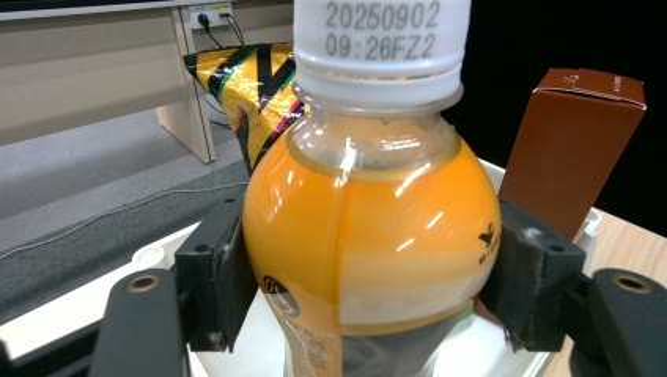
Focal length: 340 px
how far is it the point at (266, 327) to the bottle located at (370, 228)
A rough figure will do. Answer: 24 cm.
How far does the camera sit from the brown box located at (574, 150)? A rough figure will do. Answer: 18 cm.
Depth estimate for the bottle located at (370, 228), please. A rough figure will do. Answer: 6 cm.
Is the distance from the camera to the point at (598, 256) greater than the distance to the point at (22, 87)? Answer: No.
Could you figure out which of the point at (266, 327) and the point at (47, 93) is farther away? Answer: The point at (47, 93).
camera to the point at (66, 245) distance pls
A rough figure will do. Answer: 116 cm.
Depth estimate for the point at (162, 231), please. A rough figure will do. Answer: 124 cm.
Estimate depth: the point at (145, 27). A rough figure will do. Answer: 117 cm.
